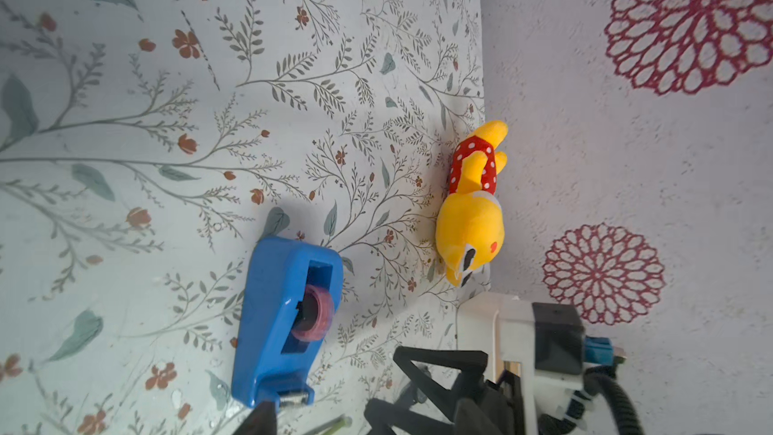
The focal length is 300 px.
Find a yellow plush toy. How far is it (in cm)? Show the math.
Position in the image: (470, 226)
Edge pixels: (443, 202), (499, 204)
Size in pixels = √((499 − 443)² + (204 − 202)²) = 56 px
Physical size ≈ 6.8 cm
Depth = focal length × physical size ÷ size in pixels = 300 × 6.8 ÷ 56 = 36.4 cm
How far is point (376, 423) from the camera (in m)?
0.230
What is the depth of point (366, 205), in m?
0.318
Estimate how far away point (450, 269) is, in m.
0.416
